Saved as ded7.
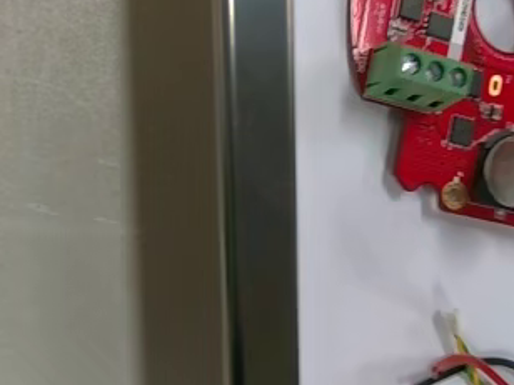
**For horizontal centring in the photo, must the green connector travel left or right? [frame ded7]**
Left

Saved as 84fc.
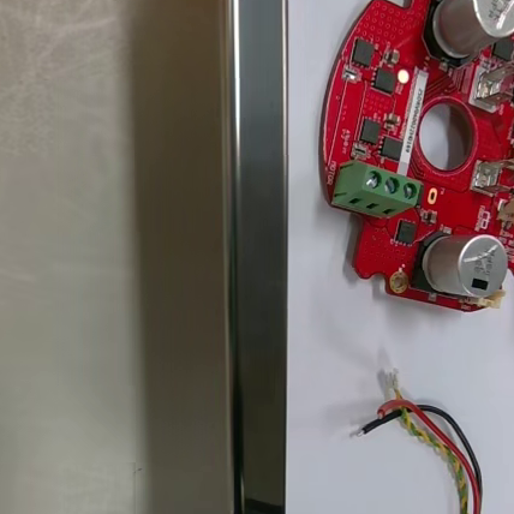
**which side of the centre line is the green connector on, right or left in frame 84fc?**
Right

